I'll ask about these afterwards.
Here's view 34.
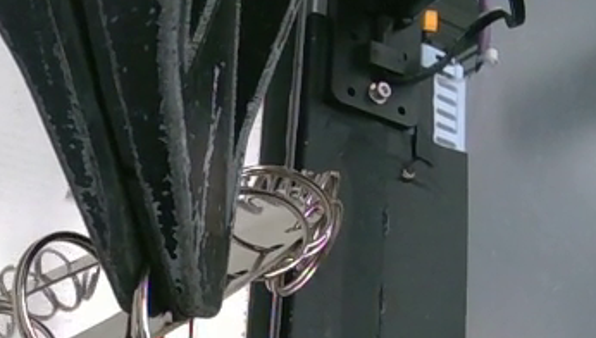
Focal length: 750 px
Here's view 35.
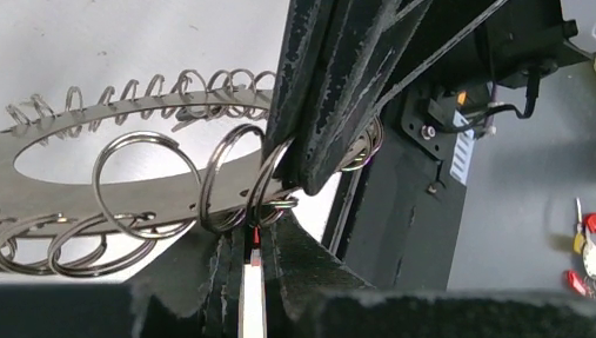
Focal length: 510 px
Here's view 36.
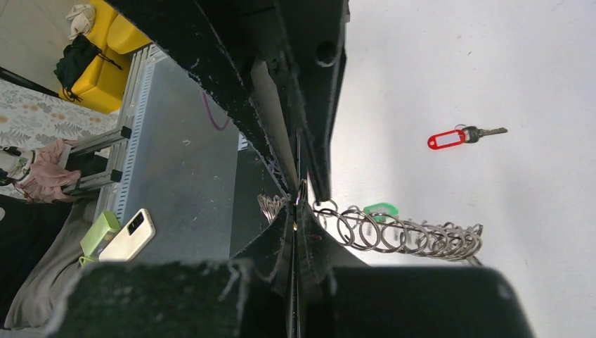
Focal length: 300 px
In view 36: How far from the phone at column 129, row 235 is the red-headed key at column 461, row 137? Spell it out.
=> Twenty-six inches.
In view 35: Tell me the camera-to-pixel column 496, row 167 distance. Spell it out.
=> Twenty-three inches.
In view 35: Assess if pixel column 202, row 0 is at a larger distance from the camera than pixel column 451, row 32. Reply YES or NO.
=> YES.
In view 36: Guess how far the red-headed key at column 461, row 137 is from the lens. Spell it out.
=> Sixteen inches.
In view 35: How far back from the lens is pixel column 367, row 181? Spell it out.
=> Eighteen inches.
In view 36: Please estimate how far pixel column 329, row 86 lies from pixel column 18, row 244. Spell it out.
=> Forty-two inches.
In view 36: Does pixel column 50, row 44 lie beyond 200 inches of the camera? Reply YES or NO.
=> NO.
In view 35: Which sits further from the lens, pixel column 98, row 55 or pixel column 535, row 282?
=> Pixel column 535, row 282.
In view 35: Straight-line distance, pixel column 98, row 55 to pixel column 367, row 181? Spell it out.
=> Ten inches.
